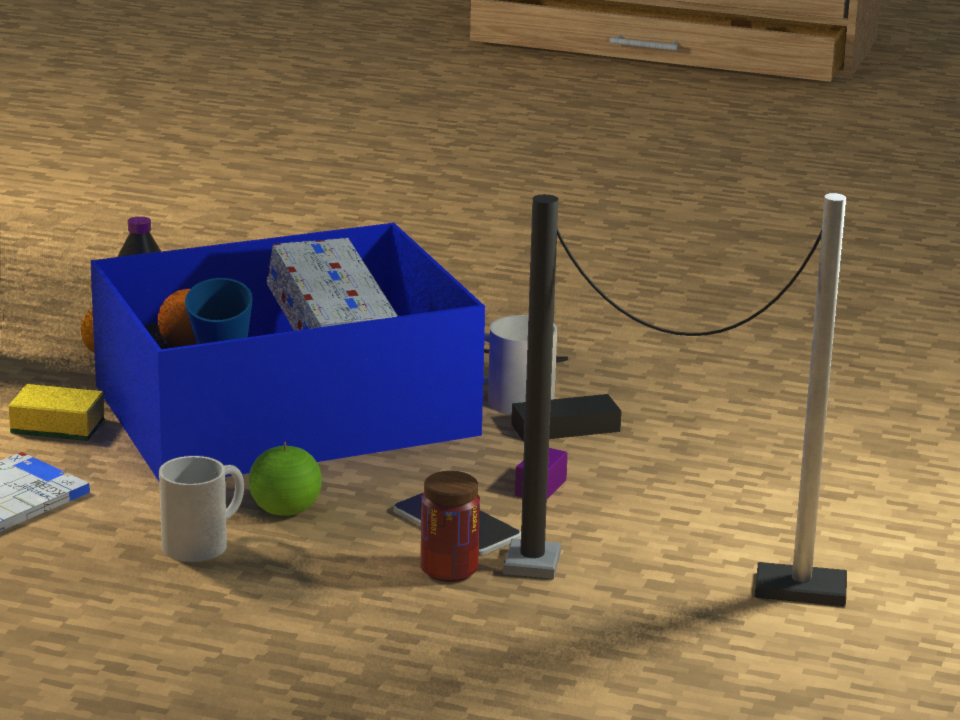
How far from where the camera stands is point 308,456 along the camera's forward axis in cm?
268.6

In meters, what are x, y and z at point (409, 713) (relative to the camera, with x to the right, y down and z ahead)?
(-0.069, 0.344, 2.327)

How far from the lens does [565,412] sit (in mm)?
2904

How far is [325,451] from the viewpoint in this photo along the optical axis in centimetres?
282.7

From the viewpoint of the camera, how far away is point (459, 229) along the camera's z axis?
355.3 centimetres

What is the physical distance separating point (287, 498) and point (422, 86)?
166.9 cm

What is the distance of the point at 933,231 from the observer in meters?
3.593

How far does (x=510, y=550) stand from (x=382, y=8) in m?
2.251

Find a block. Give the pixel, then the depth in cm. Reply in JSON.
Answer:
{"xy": [575, 416], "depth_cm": 289.8}

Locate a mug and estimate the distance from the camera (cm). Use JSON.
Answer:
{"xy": [196, 507], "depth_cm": 257.1}

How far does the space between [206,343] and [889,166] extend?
1.532 metres

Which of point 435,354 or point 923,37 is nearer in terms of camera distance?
point 435,354

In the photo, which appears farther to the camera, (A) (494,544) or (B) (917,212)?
(B) (917,212)

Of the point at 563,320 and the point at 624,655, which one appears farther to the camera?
the point at 563,320

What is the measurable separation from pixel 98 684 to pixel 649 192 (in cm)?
161.1

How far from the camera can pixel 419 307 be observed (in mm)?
3029

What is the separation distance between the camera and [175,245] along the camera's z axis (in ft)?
11.370

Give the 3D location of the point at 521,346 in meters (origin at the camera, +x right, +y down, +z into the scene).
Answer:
(0.051, -0.016, 2.921)

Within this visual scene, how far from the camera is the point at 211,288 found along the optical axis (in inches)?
111.35
